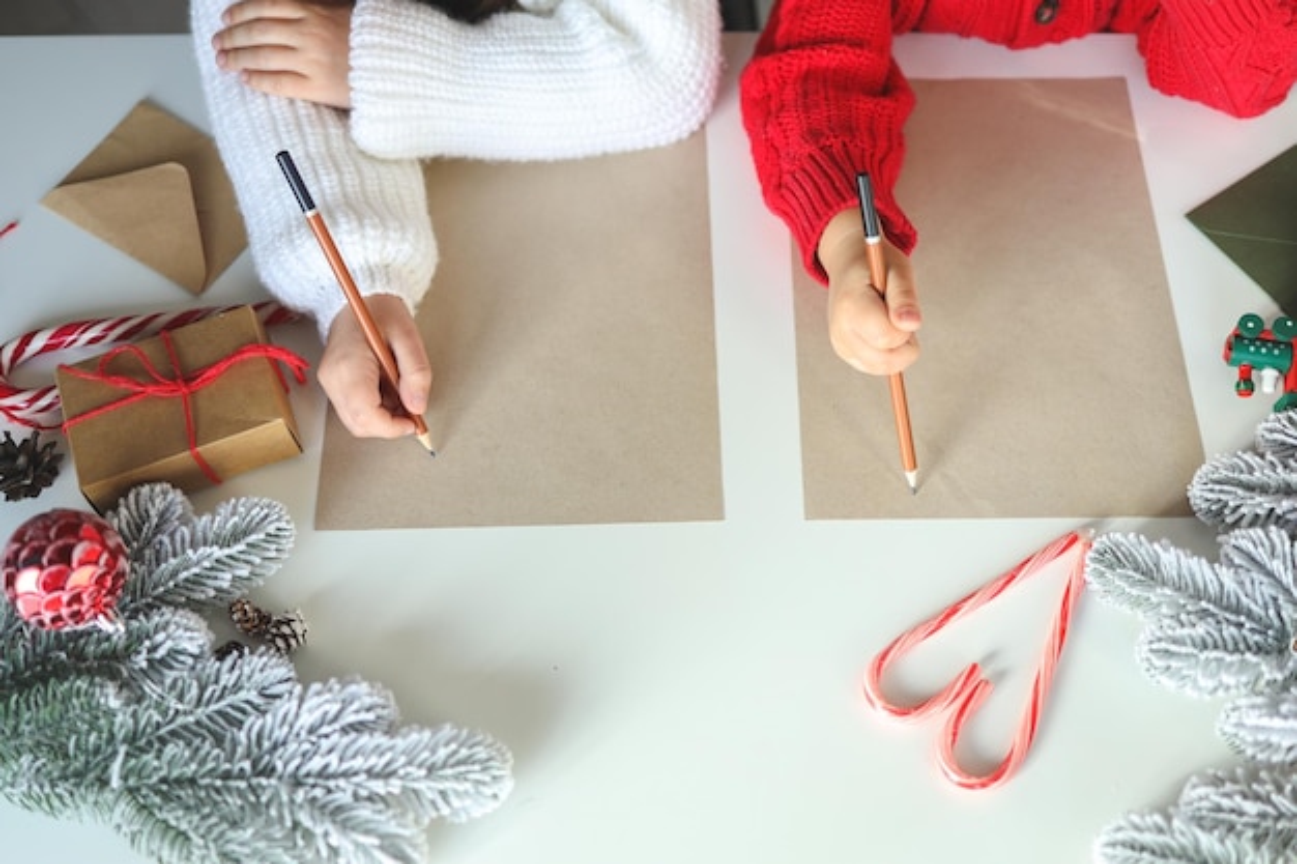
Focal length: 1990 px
1. Depth reading at the striped candy cane at pixel 972,674?
104.0 cm
2. What's the depth of the pencil with black tip at pixel 881,286 in this frame?
103.6 cm
3. How far is the point at 1235,17 from where the picture was taken?
117.2 cm
4. Estimate how far from the lens the point at 371,56 is.
116.2 cm
5. The point at 933,523 is how far from the camera?
109.2 cm
6. What's the distance to the point at 500,672 from the camera position?
105.8 cm
